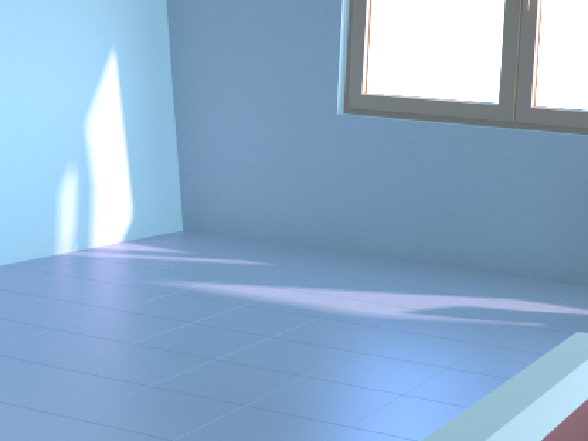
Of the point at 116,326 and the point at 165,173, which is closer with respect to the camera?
the point at 116,326

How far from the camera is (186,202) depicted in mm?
6958

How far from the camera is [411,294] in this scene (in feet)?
18.3

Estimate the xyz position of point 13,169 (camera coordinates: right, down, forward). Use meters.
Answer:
(-1.28, -0.24, 5.83)

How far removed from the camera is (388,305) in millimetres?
5348

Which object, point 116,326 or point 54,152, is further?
point 54,152

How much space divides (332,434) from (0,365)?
1228 mm

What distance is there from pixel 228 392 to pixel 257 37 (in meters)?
2.99

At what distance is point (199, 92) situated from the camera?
6.84 meters

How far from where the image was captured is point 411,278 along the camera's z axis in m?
5.93

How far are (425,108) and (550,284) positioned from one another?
1.08m

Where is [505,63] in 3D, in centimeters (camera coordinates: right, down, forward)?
(103, -76, 603)

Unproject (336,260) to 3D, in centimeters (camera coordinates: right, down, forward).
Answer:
(21, 20, 631)

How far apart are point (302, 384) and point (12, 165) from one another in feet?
7.43

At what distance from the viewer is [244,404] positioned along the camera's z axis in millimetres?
3910

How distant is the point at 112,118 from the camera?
6449 mm

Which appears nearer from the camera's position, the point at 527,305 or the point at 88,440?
the point at 88,440

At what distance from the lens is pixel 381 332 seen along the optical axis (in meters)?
4.88

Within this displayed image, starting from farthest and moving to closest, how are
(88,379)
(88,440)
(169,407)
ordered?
(88,379), (169,407), (88,440)

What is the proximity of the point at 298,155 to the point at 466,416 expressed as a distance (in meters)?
5.38

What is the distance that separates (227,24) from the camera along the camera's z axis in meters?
6.70

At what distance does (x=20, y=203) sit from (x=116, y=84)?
922 mm

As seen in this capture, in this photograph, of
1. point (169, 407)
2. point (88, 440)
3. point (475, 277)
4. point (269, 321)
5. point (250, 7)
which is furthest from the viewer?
point (250, 7)
